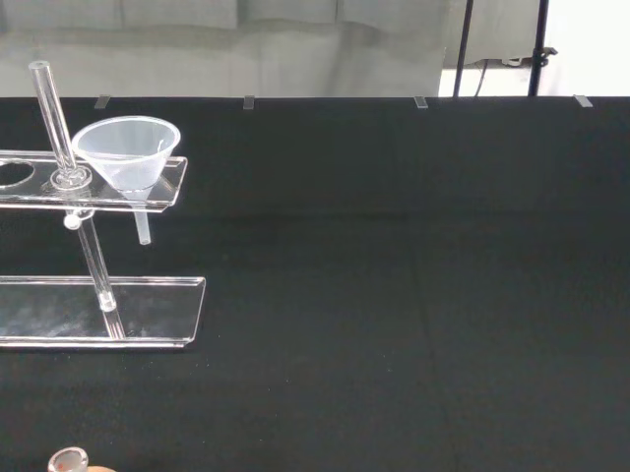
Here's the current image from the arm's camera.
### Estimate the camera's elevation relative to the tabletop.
The camera is at 49.4 centimeters.

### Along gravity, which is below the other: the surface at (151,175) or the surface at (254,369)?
It's the surface at (254,369).

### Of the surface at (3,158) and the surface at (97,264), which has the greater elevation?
It's the surface at (3,158).

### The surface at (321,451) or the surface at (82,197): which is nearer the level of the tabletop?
It's the surface at (321,451).

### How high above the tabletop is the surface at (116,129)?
It's 21.0 centimeters up.

